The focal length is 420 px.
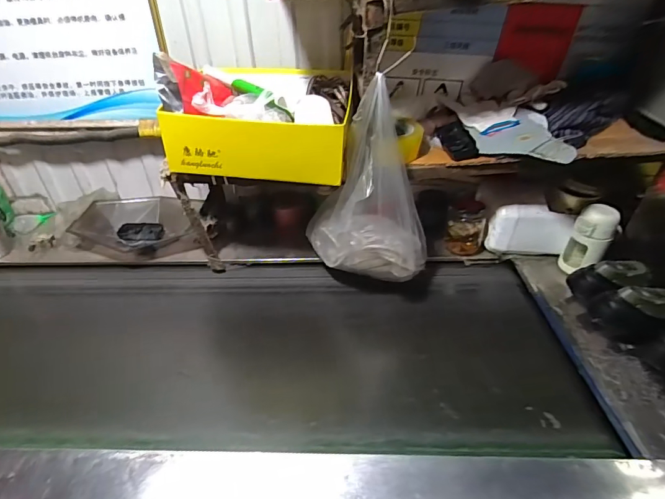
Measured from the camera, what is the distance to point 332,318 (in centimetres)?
89.8

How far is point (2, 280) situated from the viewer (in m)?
0.994

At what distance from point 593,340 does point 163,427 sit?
790mm

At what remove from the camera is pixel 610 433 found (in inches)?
27.17

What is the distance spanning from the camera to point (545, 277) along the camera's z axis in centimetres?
99.1

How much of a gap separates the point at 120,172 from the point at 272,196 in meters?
0.436

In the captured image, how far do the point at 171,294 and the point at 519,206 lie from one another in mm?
810

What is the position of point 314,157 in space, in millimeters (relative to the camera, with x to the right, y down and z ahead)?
(-33, -162, 732)

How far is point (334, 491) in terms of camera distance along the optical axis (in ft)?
1.863

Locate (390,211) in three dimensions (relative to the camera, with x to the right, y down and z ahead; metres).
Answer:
(0.105, -0.071, 0.778)

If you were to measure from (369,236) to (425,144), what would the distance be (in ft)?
0.754

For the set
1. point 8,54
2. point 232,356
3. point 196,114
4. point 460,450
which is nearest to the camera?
point 460,450

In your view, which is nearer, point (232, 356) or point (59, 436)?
point (59, 436)

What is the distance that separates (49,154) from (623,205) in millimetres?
1378

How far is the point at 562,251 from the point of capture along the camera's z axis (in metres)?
0.974

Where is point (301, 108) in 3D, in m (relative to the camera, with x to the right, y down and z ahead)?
(-0.064, -0.278, 0.819)

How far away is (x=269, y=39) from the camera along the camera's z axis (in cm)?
91.4

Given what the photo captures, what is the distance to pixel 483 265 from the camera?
1.001 metres

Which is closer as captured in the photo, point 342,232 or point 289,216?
point 342,232

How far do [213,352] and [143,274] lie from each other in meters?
0.324

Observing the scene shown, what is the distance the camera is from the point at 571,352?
2.632 ft

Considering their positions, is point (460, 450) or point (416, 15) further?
point (416, 15)

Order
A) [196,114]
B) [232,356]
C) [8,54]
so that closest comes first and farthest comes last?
1. [196,114]
2. [232,356]
3. [8,54]
